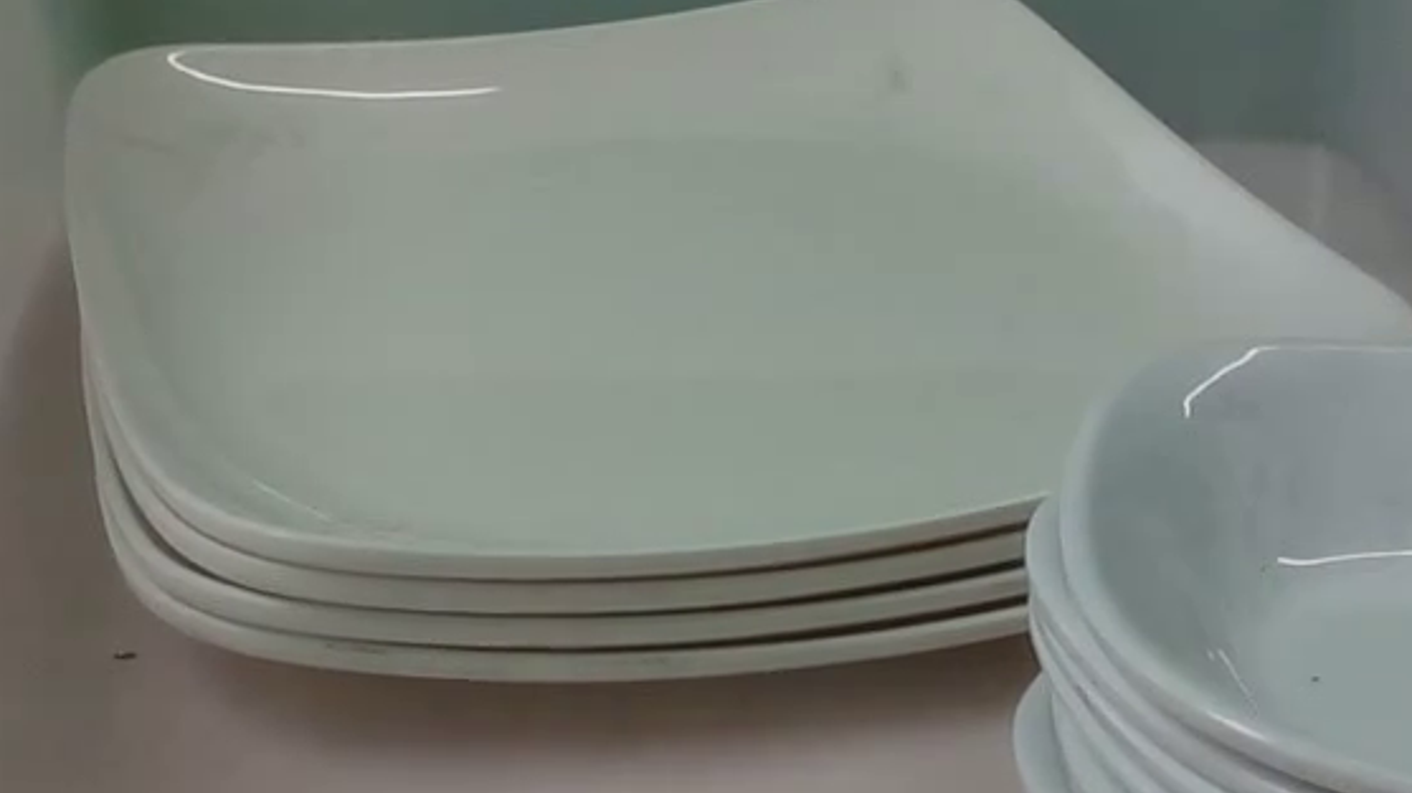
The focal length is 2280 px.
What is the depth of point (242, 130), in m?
0.518
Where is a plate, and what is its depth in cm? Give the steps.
Pixel: (673, 292)
Edges: (94, 343), (1293, 227)
Span in the image = sqrt((1293 - 94)^2 + (343 - 227)^2) = 1205 px
Physical span ≈ 23.3 cm
Distance = focal length * physical span / span in the image = 2280 * 23.3 / 1205 = 44.1 cm
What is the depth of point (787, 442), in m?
0.432
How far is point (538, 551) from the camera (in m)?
0.356
